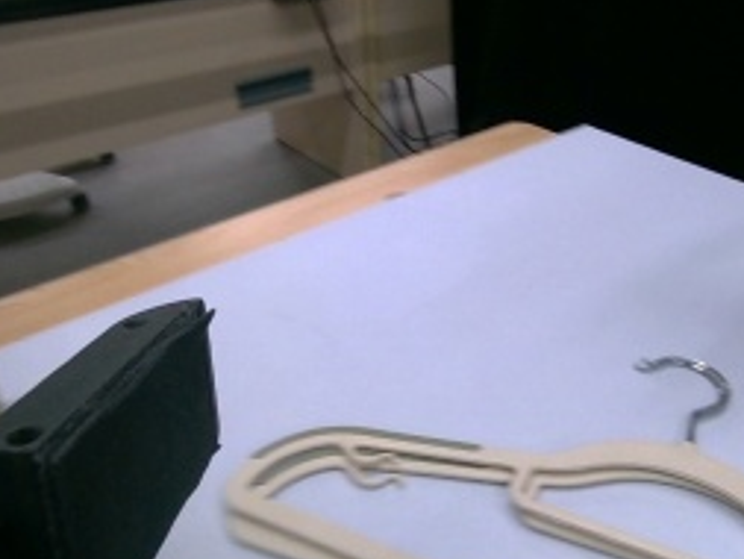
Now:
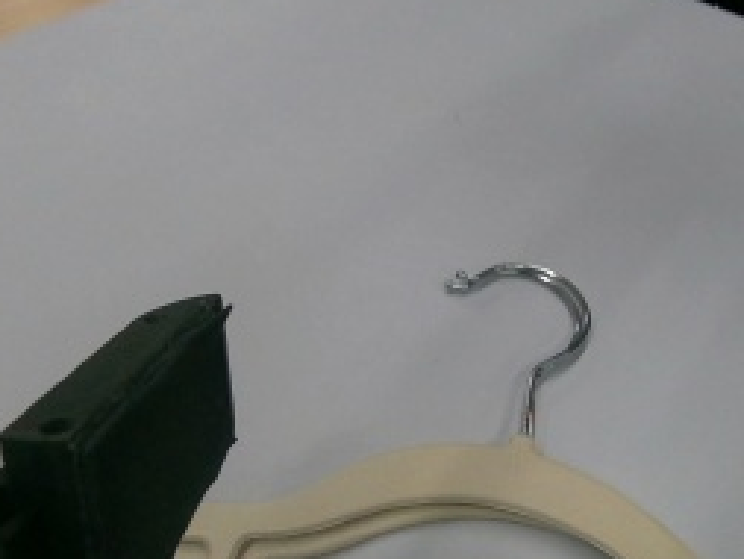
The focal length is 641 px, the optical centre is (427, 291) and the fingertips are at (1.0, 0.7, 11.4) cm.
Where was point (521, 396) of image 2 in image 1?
[685, 425]
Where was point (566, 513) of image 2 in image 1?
[718, 482]
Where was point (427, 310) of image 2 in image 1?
[624, 378]
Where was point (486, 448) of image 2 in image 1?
[666, 446]
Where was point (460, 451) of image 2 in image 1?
[650, 444]
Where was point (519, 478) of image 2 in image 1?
[686, 461]
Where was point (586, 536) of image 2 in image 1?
[728, 497]
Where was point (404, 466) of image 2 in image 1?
[618, 448]
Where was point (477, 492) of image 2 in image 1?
[662, 464]
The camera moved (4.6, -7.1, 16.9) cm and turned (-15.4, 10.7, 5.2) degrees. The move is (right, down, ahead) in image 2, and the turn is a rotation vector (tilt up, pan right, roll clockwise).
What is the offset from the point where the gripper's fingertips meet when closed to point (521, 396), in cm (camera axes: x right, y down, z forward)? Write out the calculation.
Match in image 1: (685, 425)
Lens distortion: small
Without the rotation = (685, 425) rotated by (15.4, -10.7, -5.2) degrees = (554, 231)
Parallax in y = 231 − 396 = -165 px
Pixels from centre = 231 − 291 = -60 px
Depth = (focal length × move down − pixels from centre × move ahead) / parallax = (641 × (-7.1) − (-60) × 16.9) / (-165) = (-4551.1 − (-1014)) / (-165) = -3537.1 / (-165) = 21.4 cm
Right of the camera = (x − centre x) × depth / focal length = (521 − 427) × 21.4 / 641 = 3.1 cm
Down from the camera = (y − centre y) × depth / focal length = (396 − 291) × 21.4 / 641 = 3.5 cm
From the fingertips = (right, down, depth) − fingertips = (3.1, 3.5, 21.4) − (1.0, 0.7, 11.4) = (2.1, 2.8, 10.0) cm
Between the fingers? no
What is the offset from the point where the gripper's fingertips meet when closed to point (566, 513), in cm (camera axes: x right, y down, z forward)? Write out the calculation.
Match in image 1: (718, 482)
Lens distortion: small
Without the rotation = (718, 482) rotated by (15.4, -10.7, -5.2) degrees = (582, 279)
Parallax in y = 279 − 513 = -234 px
Pixels from centre = 279 − 291 = -12 px
Depth = (focal length × move down − pixels from centre × move ahead) / parallax = (641 × (-7.1) − (-12) × 16.9) / (-234) = (-4551.1 − (-202.8)) / (-234) = -4348.3 / (-234) = 18.6 cm
Right of the camera = (x − centre x) × depth / focal length = (566 − 427) × 18.6 / 641 = 4.0 cm
Down from the camera = (y − centre y) × depth / focal length = (513 − 291) × 18.6 / 641 = 6.4 cm
From the fingertips = (right, down, depth) − fingertips = (4.0, 6.4, 18.6) − (1.0, 0.7, 11.4) = (3.0, 5.7, 7.2) cm
Between the fingers? no
